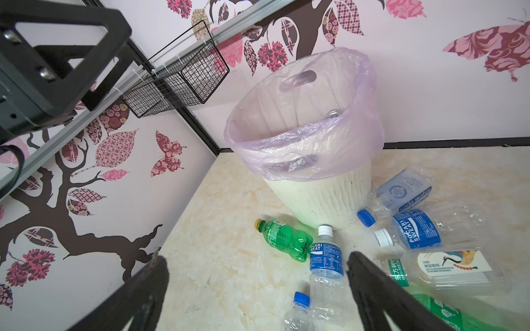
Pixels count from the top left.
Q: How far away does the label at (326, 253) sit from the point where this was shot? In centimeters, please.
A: 36.8 cm.
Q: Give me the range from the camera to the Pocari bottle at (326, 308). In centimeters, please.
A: 36.4 cm.
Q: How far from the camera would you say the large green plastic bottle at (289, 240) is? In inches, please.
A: 16.9 in.
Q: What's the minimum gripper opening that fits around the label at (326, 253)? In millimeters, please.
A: 61 mm.
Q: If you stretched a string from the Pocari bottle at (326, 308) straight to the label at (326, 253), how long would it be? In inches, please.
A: 3.9 in.
